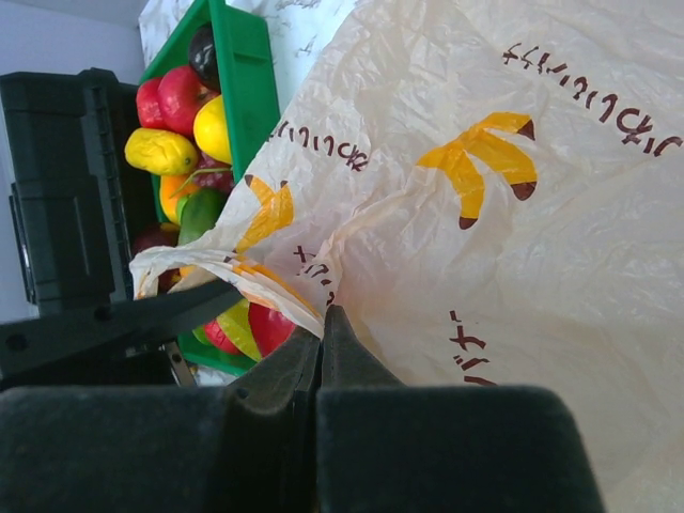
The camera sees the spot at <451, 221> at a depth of 0.220 metres.
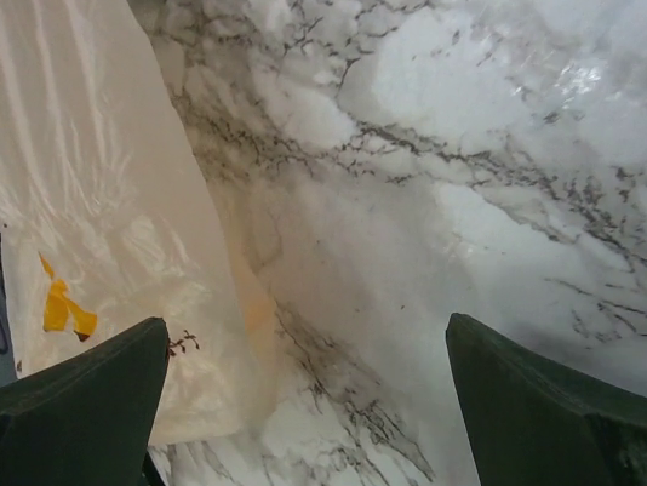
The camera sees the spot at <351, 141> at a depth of 0.206 metres.
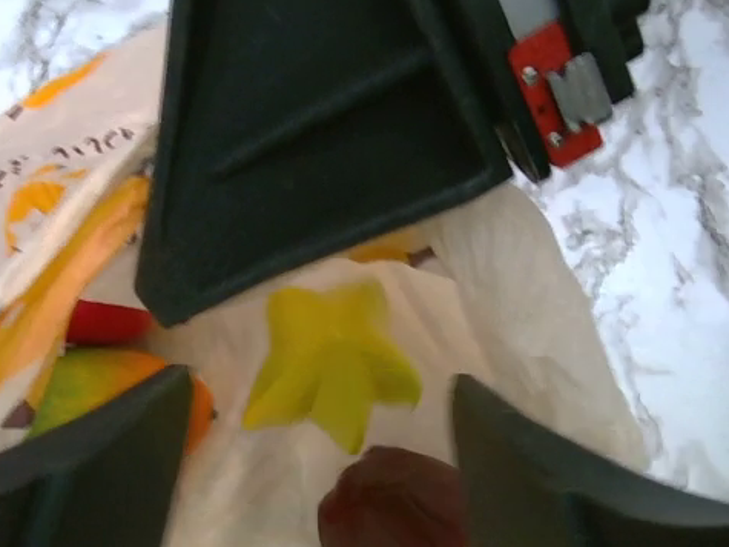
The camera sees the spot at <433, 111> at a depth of 0.106 metres.
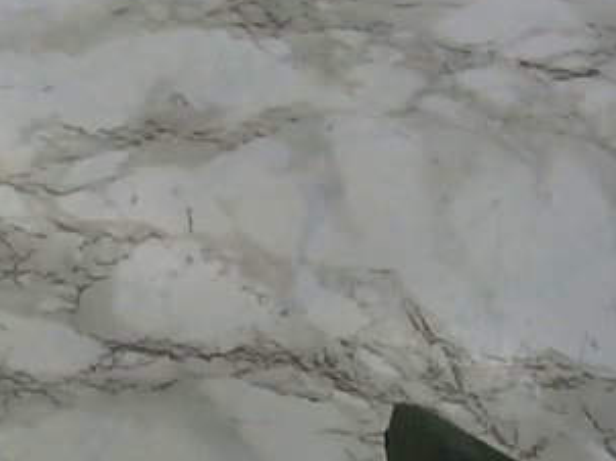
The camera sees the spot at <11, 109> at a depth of 0.352 metres.
